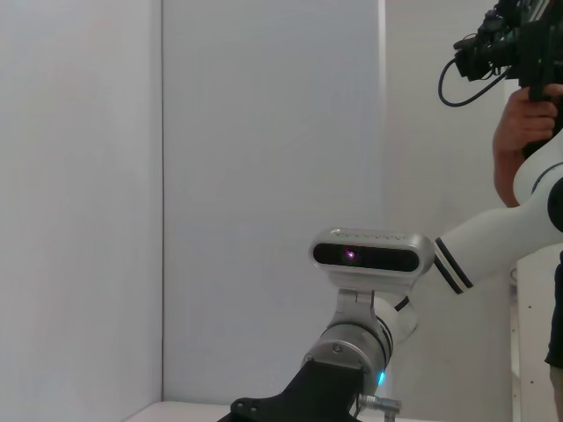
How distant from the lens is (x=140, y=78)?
0.823 m

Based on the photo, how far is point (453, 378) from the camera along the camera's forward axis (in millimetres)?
1435

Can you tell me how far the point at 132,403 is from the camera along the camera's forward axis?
0.779 meters

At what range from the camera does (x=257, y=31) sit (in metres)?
0.869

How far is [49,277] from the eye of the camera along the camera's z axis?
61.4 cm

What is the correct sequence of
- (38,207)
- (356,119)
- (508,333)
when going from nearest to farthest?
(38,207)
(356,119)
(508,333)

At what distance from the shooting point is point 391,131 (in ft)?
4.763

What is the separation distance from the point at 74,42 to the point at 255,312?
470mm

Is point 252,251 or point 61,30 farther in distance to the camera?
point 252,251

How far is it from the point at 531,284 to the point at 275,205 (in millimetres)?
904

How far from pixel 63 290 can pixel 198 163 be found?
1.067 feet

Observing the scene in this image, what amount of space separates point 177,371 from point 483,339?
90.1cm

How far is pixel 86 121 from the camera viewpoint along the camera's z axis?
2.259 ft

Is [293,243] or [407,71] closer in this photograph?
[293,243]

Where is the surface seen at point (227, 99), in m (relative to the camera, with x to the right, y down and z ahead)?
(-0.079, -0.186, 0.876)

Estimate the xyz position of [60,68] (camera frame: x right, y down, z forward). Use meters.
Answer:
(-0.255, -0.173, 0.641)

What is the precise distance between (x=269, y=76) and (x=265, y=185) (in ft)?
0.577

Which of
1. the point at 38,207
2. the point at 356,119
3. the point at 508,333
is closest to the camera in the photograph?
the point at 38,207

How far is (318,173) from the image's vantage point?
847mm

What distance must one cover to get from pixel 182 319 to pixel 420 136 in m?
0.867

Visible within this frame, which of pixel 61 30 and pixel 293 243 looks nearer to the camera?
pixel 61 30

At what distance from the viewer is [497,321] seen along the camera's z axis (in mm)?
1425

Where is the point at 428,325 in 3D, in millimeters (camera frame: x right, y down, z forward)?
(410, 301, 1443)
